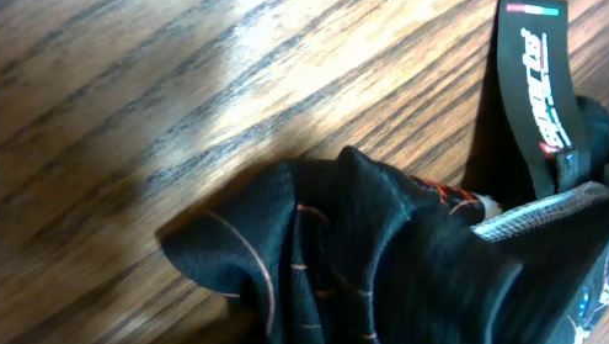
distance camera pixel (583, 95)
13.2 cm
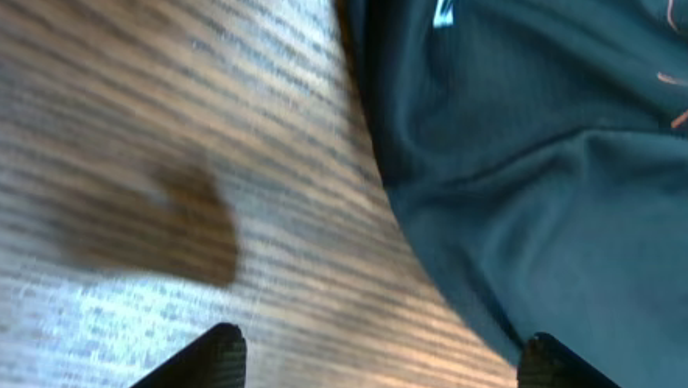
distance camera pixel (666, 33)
11.2 cm
